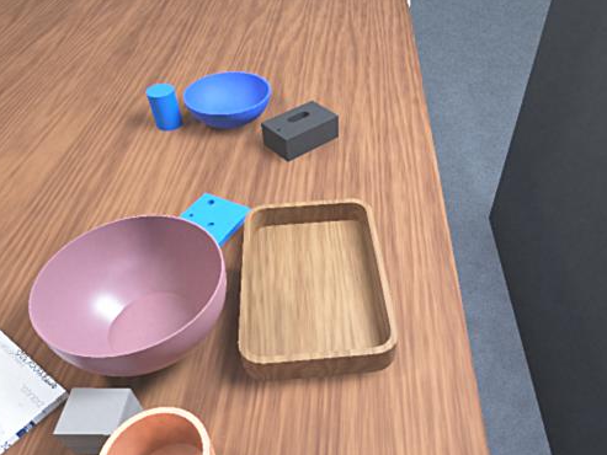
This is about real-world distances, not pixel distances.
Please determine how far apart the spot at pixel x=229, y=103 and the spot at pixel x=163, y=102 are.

0.116m

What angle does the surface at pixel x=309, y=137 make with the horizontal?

89 deg

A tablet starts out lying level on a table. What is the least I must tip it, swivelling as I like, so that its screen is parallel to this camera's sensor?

47 deg

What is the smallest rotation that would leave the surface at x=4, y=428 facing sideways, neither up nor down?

90 deg

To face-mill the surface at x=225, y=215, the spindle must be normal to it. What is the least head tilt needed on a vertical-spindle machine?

0 deg

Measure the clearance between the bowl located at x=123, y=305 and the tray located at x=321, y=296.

0.017m

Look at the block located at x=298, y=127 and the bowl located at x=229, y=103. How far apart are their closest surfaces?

0.030m

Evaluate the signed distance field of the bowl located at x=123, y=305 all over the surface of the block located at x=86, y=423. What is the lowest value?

0.011m

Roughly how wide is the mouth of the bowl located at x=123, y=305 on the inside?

0.167m

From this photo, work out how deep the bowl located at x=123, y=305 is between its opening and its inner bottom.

0.077m

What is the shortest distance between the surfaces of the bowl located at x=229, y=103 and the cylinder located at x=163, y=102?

0.011m

